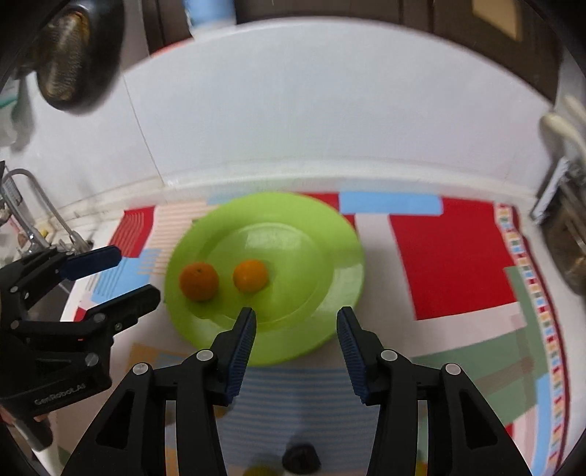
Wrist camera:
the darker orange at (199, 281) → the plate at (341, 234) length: 16 centimetres
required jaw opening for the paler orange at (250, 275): 4 centimetres
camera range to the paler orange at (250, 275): 21 centimetres
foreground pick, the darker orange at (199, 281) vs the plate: The darker orange
